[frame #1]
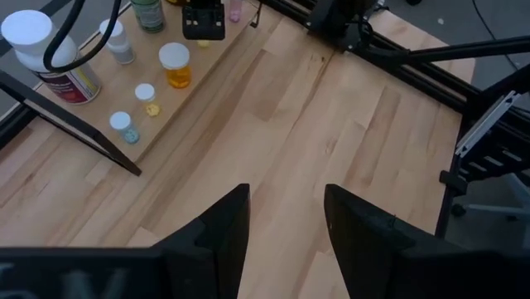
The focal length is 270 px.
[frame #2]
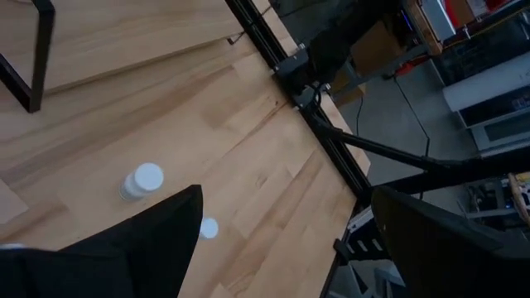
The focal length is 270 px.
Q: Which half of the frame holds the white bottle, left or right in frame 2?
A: left
